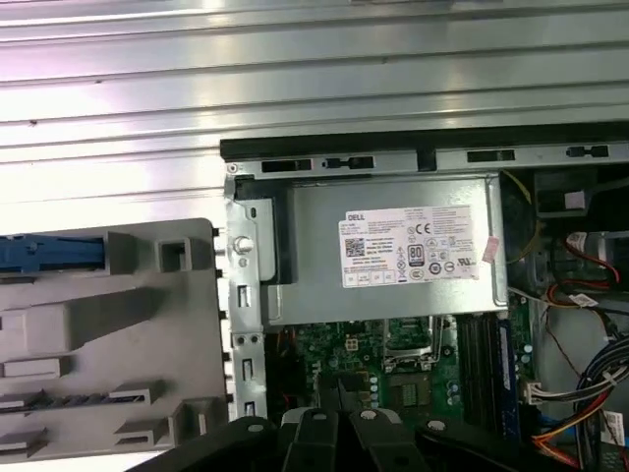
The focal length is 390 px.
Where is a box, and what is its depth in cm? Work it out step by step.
Pixel: (383, 247)
Edges: (294, 254), (488, 241)
Size in the image = √((488 − 294)² + (254 − 241)²) = 194 px
True size ≈ 11.0 cm
Depth = focal length × true size / size in the image = 390 × 11.0 / 194 = 22.1 cm
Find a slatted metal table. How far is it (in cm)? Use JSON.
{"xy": [296, 69], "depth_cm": 38.6}
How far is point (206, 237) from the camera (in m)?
0.372
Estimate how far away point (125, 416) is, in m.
0.361
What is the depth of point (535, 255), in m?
0.355
